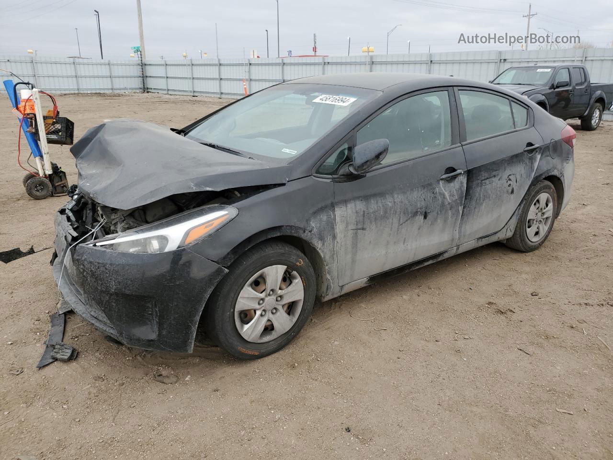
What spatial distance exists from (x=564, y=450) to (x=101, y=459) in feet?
7.24

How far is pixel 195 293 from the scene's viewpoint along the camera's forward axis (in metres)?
2.49

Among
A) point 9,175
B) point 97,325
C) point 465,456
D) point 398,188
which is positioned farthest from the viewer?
point 9,175

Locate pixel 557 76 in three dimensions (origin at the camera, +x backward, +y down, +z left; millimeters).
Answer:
(-12250, -3993, -6555)

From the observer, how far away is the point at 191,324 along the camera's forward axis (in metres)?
2.56

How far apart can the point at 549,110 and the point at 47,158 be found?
11.4 meters

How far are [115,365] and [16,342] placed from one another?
0.77m

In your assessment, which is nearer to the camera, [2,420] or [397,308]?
[2,420]

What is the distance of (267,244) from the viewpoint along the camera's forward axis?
2.76 m

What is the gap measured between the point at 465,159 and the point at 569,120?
15.1m

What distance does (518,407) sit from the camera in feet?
8.42

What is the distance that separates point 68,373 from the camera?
9.05 feet

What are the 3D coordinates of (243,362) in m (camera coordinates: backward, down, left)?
(-2.90, 0.82, 0.39)

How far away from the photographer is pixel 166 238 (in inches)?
96.7

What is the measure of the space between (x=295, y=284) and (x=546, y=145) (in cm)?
295

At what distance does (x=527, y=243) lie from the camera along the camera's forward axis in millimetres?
4539

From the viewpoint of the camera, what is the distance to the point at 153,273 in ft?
7.88

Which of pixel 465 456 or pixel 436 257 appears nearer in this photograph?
pixel 465 456

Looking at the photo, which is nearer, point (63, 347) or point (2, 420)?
point (2, 420)

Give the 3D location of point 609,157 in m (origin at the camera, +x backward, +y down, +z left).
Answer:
(-9.76, -1.50, -6.30)

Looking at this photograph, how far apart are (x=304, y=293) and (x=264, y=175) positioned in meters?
0.79

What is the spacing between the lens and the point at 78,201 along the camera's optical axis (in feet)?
11.0

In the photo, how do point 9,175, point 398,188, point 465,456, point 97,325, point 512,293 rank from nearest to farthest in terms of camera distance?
1. point 465,456
2. point 97,325
3. point 398,188
4. point 512,293
5. point 9,175
